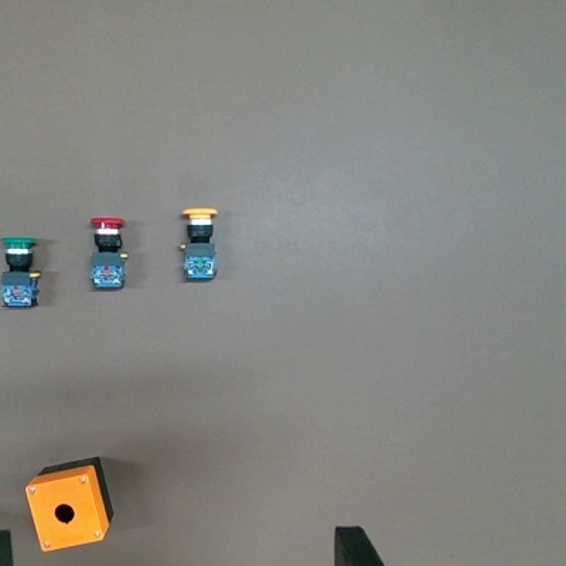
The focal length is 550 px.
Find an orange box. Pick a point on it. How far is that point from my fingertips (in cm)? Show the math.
Where the fingertips would meet: pixel (173, 538), depth ≈ 16.4 cm
Orange box: pixel (70, 503), depth ≈ 60.1 cm
Ahead = object depth - fingertip depth = 60.1 - 16.4 = 43.7 cm
Right of the fingertips ≈ -14.3 cm
Down from the fingertips ≈ 12.1 cm
Total distance = sqrt(ahead^2 + right^2 + down^2) = sqrt(43.7^2 + (-14.3)^2 + 12.1^2) = 47.5 cm
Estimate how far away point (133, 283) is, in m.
0.638
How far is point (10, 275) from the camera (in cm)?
60.9
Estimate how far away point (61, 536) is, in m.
0.607
